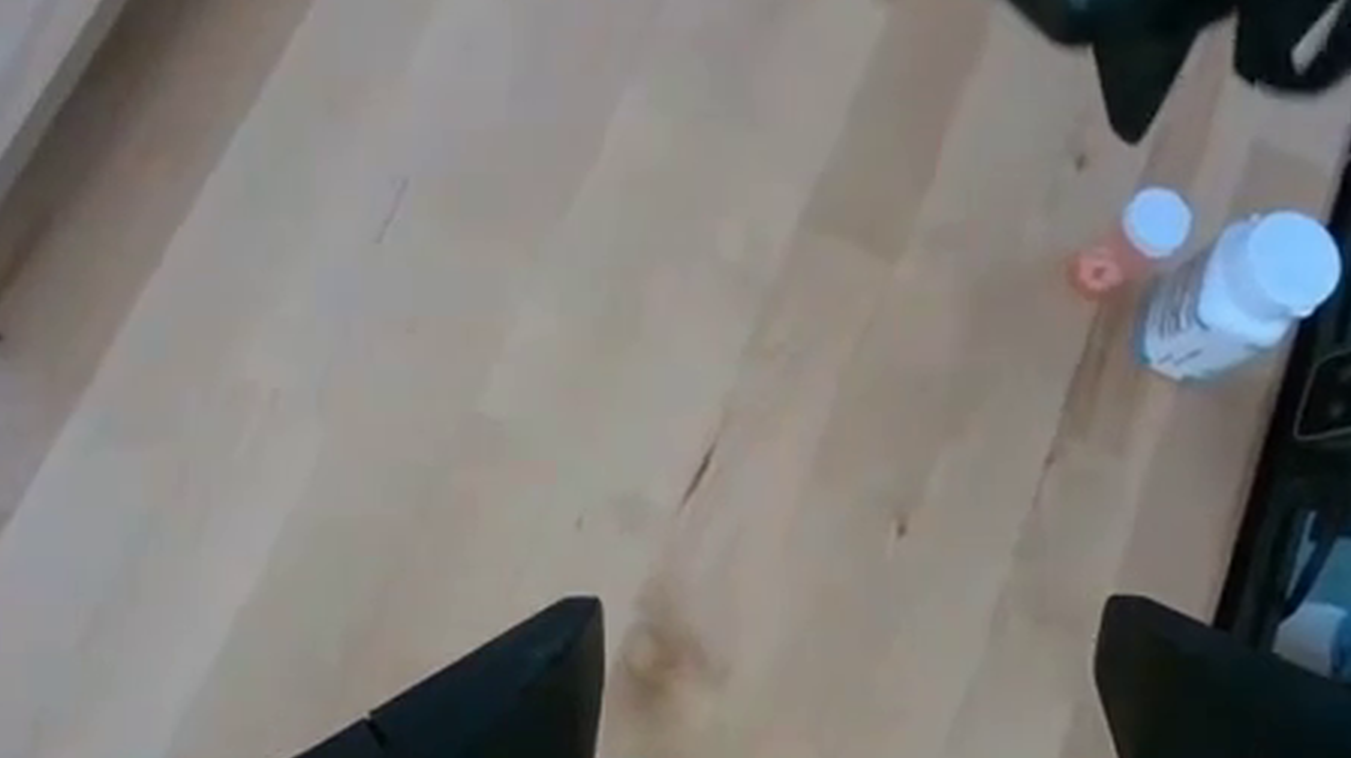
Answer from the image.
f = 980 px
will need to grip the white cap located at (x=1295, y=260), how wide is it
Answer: Around 1.6 in, I'd say.
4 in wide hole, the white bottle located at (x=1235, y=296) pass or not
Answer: yes
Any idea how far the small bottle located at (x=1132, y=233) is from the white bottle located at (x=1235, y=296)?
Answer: About 1.9 in, straight-line.
